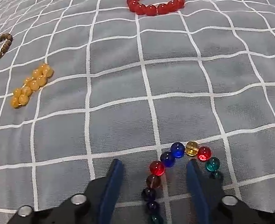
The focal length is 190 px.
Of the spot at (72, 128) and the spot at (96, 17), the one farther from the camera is the spot at (96, 17).
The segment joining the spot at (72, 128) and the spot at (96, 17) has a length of 0.139 metres.
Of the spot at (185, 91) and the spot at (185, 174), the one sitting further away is the spot at (185, 91).
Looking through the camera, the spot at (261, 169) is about 0.105 metres away.
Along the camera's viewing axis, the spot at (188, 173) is 0.109 metres out.
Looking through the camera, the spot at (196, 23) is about 0.173 metres away.
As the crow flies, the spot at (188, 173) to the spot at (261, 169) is 0.055 metres.
